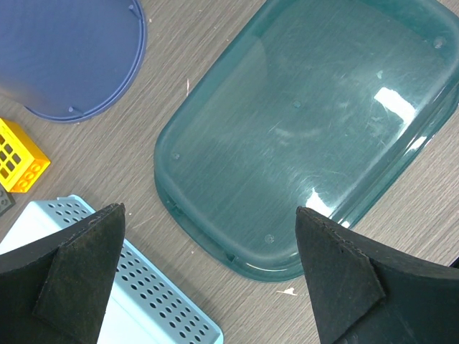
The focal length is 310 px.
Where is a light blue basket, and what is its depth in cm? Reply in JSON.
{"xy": [126, 302], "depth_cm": 32.3}
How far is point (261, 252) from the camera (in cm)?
36.6
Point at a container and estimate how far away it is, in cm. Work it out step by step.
Position in the image: (320, 122)
Endpoints: (229, 45), (391, 185)
Size in pixels = √((391 - 229)² + (185 - 45)²) = 214 px
Actual size ≈ 25.7 cm
Distance from the camera = focal length · actual size / size in pixels = 310 · 25.7 / 214 = 37.2 cm
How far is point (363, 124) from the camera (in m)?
0.346
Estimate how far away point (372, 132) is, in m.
0.344
